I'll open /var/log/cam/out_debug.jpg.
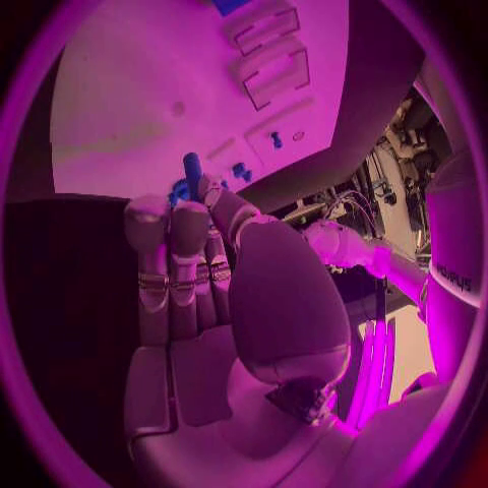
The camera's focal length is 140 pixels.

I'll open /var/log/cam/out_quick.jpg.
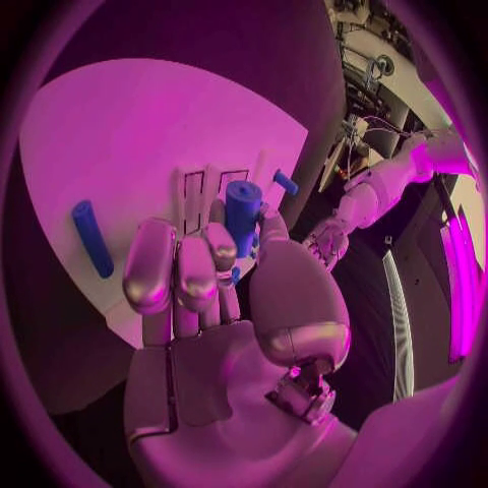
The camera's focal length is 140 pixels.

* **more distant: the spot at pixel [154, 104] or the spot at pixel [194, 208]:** The spot at pixel [194, 208].
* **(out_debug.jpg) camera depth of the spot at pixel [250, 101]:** 0.134 m.
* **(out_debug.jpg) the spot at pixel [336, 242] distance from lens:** 0.375 m.
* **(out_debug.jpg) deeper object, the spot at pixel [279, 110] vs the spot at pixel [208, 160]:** The spot at pixel [208, 160].
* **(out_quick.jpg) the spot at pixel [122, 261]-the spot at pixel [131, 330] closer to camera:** The spot at pixel [122, 261].
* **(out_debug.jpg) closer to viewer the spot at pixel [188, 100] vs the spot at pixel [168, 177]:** The spot at pixel [188, 100].
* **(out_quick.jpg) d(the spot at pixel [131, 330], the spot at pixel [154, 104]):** 0.210 m.
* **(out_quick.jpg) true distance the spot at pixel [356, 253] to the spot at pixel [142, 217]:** 2.165 m.
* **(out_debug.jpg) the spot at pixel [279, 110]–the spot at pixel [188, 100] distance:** 0.120 m.
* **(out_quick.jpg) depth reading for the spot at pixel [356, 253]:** 1.486 m.
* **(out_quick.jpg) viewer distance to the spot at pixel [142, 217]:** 0.101 m.
